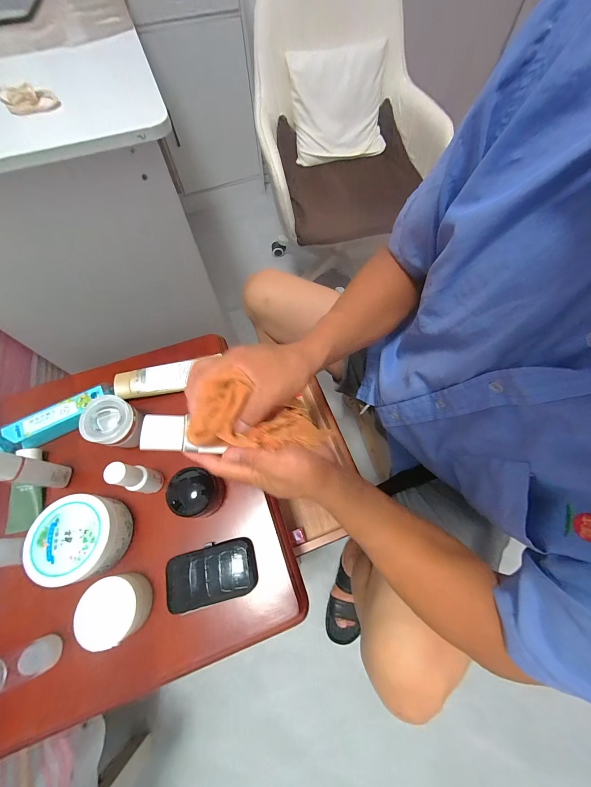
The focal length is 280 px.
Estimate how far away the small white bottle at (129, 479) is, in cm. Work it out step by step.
Endpoints: (103, 473), (163, 483)
Actual span ~ 7.9 cm
Span in pixels = sqrt((163 - 103)**2 + (483 - 473)**2) = 61 px
Depth = focal length * actual span / span in pixels = 280 * 7.9 / 61 = 36.3 cm
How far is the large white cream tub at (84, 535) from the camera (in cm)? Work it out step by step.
Endpoints: (24, 539), (132, 539)
Actual span ~ 13.7 cm
Span in pixels = 132 - 24 = 108 px
Depth = focal length * actual span / span in pixels = 280 * 13.7 / 108 = 35.5 cm
